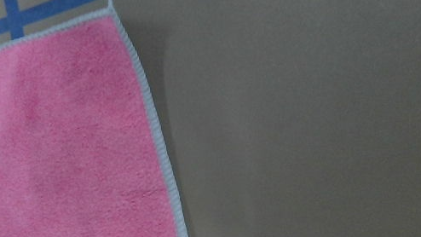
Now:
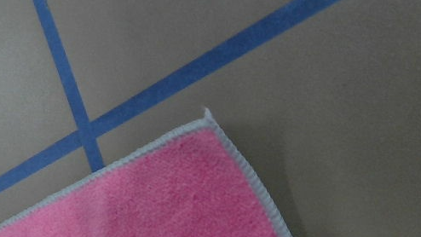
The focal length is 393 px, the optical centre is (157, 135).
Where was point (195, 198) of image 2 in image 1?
[91, 71]
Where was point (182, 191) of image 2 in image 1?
[82, 64]
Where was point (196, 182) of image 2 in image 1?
[94, 58]
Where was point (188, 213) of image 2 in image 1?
[83, 82]
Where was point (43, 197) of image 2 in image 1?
out of view
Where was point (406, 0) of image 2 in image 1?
out of view
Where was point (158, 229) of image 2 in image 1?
[57, 92]
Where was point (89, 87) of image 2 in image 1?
out of view
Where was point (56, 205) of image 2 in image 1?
out of view
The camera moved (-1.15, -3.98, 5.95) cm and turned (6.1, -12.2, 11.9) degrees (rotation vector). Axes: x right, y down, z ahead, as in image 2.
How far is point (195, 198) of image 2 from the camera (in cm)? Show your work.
Match in image 1: (91, 71)
Lens distortion: small
Without the rotation = (91, 71) rotated by (-6.1, 12.2, -11.9) degrees = (168, 120)
Parallax in y = 120 − 198 = -78 px
Pixels from centre = 120 − 135 = -15 px
Depth = (focal length × move down − pixels from centre × move ahead) ÷ parallax = (393 × (-3.98) − (-15) × 5.95) ÷ (-78) = (-1564.14 − (-89.25)) ÷ (-78) = -1474.89 ÷ (-78) = 18.9 cm
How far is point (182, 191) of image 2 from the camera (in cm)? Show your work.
Match in image 1: (82, 64)
Lens distortion: small
Without the rotation = (82, 64) rotated by (-6.1, 12.2, -11.9) degrees = (158, 115)
Parallax in y = 115 − 191 = -76 px
Pixels from centre = 115 − 135 = -20 px
Depth = (focal length × move down − pixels from centre × move ahead) ÷ parallax = (393 × (-3.98) − (-20) × 5.95) ÷ (-76) = (-1564.14 − (-119)) ÷ (-76) = -1445.14 ÷ (-76) = 19.0 cm
